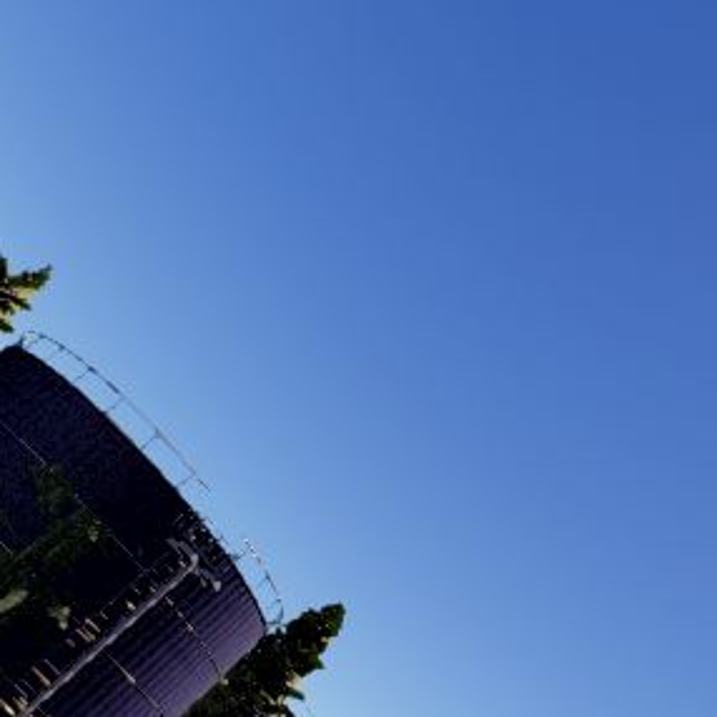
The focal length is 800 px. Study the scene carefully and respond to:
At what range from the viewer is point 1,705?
2818cm

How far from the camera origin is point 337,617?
47653mm

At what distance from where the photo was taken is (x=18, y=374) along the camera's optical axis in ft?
114

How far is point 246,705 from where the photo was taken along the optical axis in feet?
141

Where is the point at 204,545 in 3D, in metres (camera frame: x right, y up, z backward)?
(-6.35, -7.98, -32.51)

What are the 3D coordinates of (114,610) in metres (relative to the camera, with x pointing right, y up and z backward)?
(-9.62, -10.14, -30.63)

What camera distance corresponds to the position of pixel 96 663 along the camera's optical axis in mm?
30185

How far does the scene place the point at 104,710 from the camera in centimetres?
3064

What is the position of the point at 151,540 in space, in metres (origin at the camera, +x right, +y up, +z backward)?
(-8.28, -7.56, -31.70)

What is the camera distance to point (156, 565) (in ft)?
104

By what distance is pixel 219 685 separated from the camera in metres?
43.6

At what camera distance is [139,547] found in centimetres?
3143
